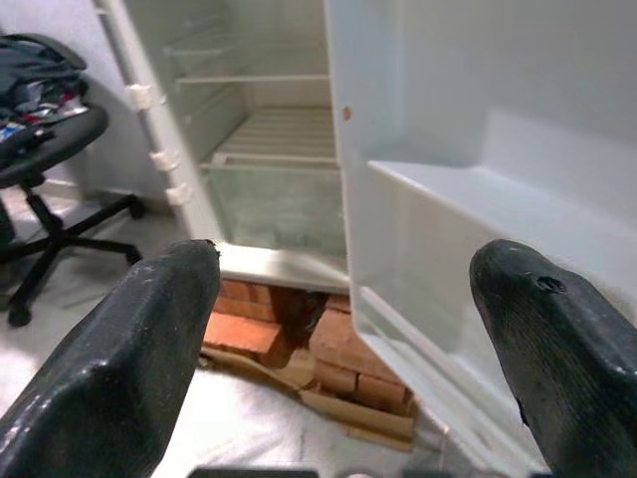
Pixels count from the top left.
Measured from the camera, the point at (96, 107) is 46 in away.
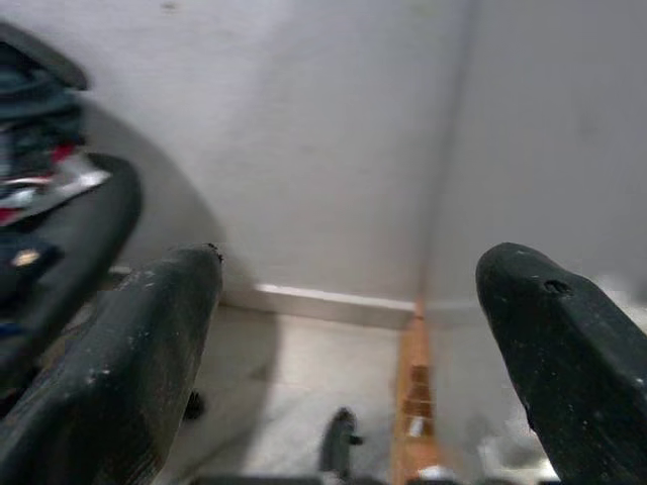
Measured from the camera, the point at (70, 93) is 21 in away.
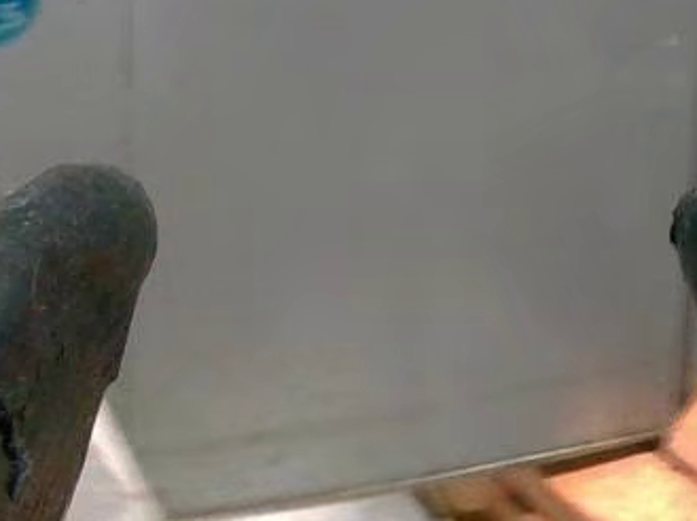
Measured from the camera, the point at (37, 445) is 3 in away.
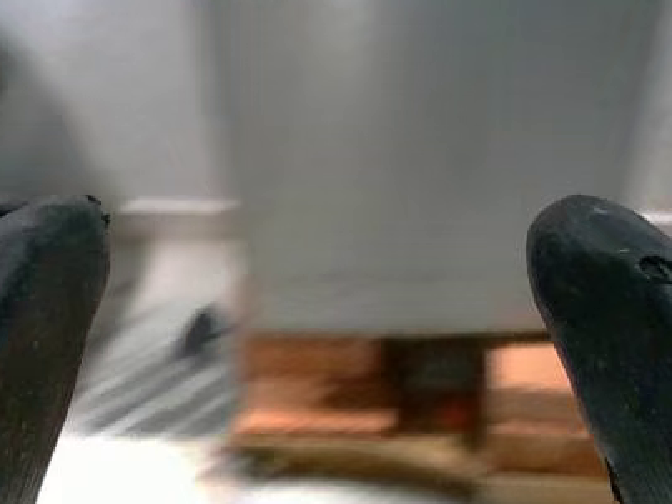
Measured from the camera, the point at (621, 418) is 3 in away.
